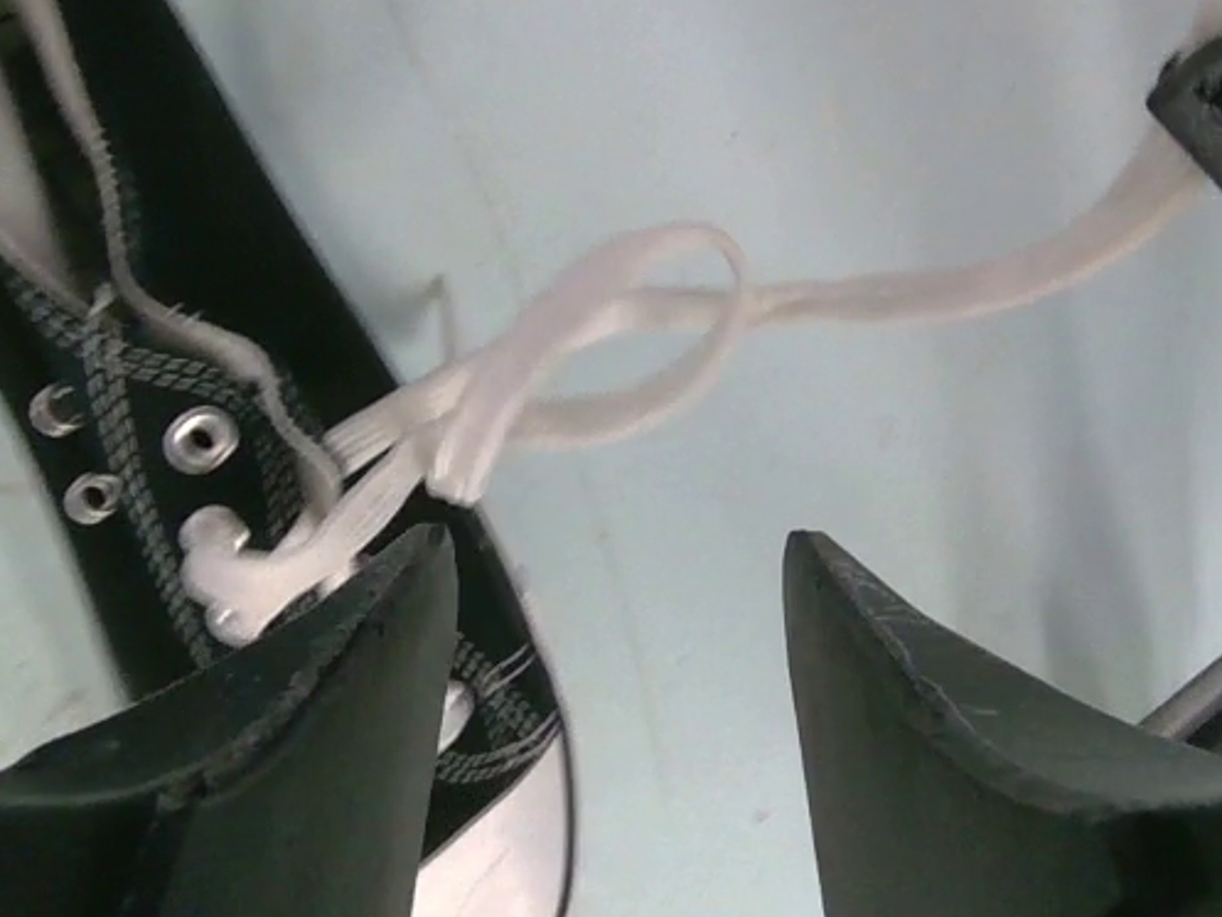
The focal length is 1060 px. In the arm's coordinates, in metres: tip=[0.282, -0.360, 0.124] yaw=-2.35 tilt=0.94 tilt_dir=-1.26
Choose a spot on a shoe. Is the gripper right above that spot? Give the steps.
Shoe: at (11, 87)
Where the gripper would land: (451, 501)
Error right in the picture ≈ -0.069 m
Error up in the picture ≈ 0.068 m
Picture right, in the arm's axes = (cos(yaw), sin(yaw)) = (cos(-2.35), sin(-2.35)) = (-0.703, -0.711)
Picture up, in the arm's axes = (-sin(yaw), cos(yaw)) = (0.711, -0.703)
Move = error right × picture right + error up × picture up = -0.069 × (-0.703, -0.711) + 0.068 × (0.711, -0.703) = (0.097, 0.001) m
Goal = tip + move = (0.282, -0.360) + (0.097, 0.001) = (0.379, -0.359) m
Length of the move = √(0.097² + 0.001²) = 0.097 m
Lined up (within 0.02 m)? 0.097 ≥ 0.02, so no
